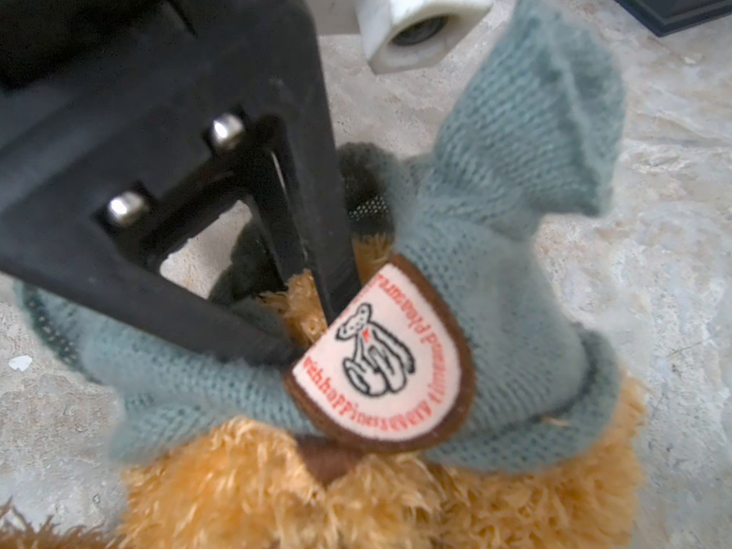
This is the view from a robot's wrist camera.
to reach the teal knit garment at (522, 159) the gripper should move how much each direction in its frame
Use a full sentence. For the jaws to reach the teal knit garment, they need to travel 3.3 cm to the right, 8.0 cm up and 1.0 cm forward.
